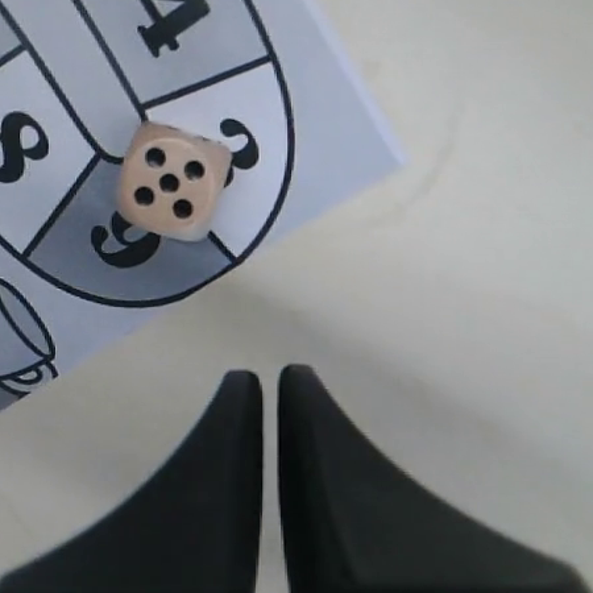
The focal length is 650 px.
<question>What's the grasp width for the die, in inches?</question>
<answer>1.1</answer>
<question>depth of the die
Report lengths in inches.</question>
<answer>7.3</answer>
